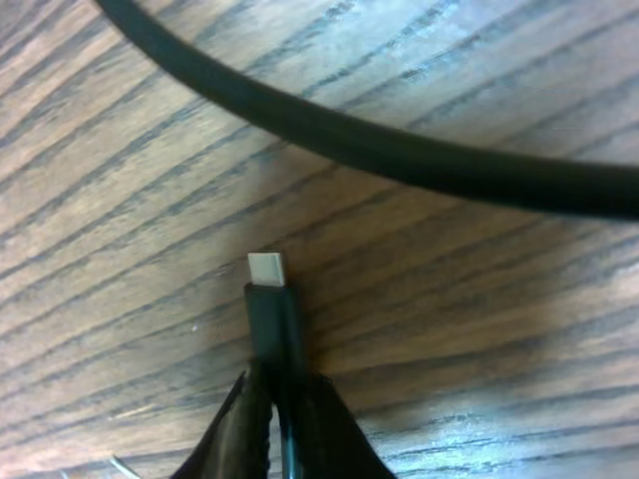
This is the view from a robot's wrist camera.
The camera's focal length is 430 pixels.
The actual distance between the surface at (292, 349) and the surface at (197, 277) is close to 1.1 inches.
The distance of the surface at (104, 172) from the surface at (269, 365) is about 2.3 inches.
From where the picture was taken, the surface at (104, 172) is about 3.8 inches away.
